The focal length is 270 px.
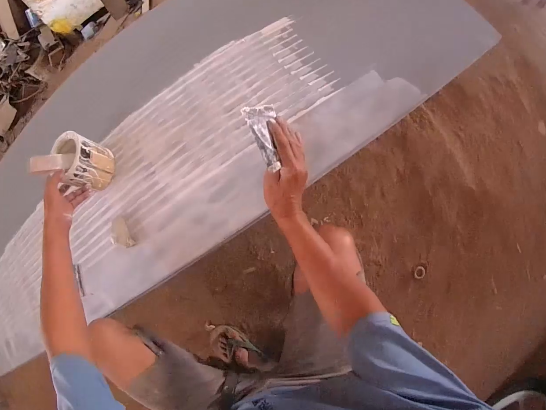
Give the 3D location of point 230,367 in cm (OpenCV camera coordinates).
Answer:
(-9.5, 38.1, 54.2)

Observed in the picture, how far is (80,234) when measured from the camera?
527 mm

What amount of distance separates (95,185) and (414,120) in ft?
3.12

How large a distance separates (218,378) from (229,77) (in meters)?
0.66

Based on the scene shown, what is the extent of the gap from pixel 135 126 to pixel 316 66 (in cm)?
44.2

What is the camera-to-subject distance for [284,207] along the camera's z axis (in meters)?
0.43

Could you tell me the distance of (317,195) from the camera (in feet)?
2.59

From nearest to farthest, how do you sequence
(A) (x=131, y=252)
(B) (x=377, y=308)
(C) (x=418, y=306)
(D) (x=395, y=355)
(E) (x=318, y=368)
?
(D) (x=395, y=355) → (B) (x=377, y=308) → (E) (x=318, y=368) → (A) (x=131, y=252) → (C) (x=418, y=306)

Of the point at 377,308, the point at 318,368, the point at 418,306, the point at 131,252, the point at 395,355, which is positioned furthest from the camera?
the point at 418,306

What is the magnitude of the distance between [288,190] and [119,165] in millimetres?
408

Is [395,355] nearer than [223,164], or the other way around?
[395,355]

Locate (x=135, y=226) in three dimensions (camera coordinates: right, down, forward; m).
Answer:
(-0.289, 0.051, 0.519)

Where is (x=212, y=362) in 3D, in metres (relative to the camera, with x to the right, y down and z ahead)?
(-0.139, 0.376, 0.551)

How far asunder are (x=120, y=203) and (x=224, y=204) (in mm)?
244

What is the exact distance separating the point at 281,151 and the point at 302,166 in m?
0.04

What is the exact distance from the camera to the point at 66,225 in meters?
0.40

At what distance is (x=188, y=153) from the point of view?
534 millimetres

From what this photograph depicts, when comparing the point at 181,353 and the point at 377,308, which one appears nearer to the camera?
the point at 377,308

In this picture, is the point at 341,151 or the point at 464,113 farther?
the point at 464,113

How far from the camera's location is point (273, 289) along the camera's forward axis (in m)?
0.78

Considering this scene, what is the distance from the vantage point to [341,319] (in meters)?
0.36

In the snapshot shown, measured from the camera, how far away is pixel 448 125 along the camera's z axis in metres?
0.79

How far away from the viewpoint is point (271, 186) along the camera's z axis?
0.43m
